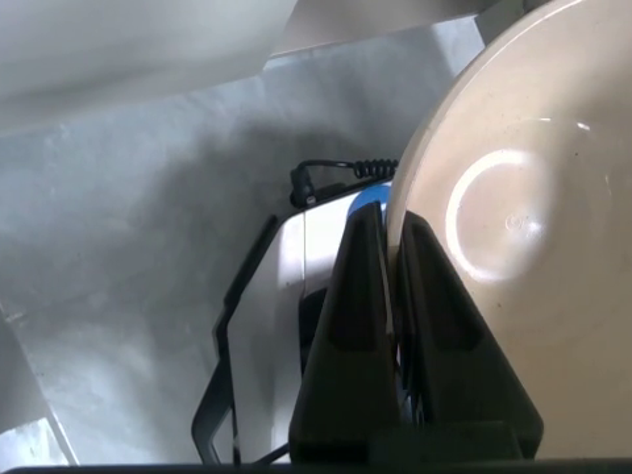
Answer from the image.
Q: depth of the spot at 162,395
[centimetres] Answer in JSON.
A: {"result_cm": 71.1}
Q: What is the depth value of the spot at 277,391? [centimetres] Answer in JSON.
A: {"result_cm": 50.7}
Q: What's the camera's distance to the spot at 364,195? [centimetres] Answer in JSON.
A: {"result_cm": 49.4}
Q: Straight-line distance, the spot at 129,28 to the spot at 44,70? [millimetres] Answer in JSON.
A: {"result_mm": 81}
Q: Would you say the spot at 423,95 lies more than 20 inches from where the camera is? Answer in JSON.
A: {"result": true}
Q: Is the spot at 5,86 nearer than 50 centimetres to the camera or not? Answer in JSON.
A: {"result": true}
